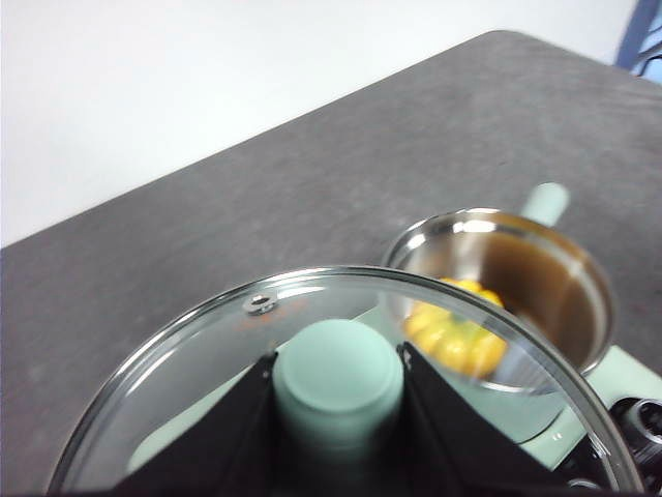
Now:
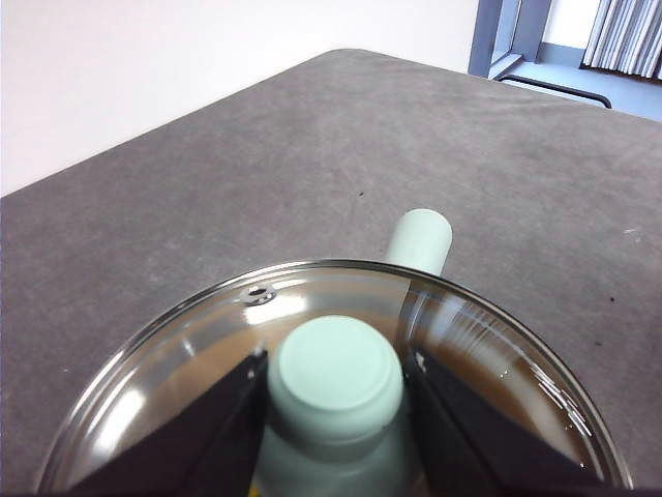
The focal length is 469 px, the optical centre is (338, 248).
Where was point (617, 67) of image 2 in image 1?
out of view
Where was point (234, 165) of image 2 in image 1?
[407, 129]
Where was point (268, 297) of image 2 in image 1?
moved
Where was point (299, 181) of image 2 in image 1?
[455, 148]
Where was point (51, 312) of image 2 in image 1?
[298, 215]
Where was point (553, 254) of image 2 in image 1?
[645, 229]
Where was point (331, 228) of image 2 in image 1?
[476, 186]
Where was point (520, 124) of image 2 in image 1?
[649, 119]
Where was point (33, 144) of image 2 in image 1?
[278, 101]
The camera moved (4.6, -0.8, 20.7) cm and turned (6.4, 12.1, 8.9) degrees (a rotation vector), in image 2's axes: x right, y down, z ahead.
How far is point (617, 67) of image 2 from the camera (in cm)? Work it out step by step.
In image 1: out of view, so can't triangulate
Depth ~ 287.2 cm
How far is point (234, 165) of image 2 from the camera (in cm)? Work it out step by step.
In image 1: (407, 129)
Lens distortion: small
With the camera's turn undone = (407, 129) rotated by (-6.4, -12.1, -8.9) degrees = (293, 183)
Parallax in x = 293 - 234 = 59 px
Pixels from centre = 293 - 338 = -45 px
Depth = (focal length * move right - pixels from centre * move ahead) / parallax = (469 * 4.6 - (-45) * 20.7) / 59 = (2157.4 - (-931.5)) / 59 = 3088.9 / 59 = 52.4 cm
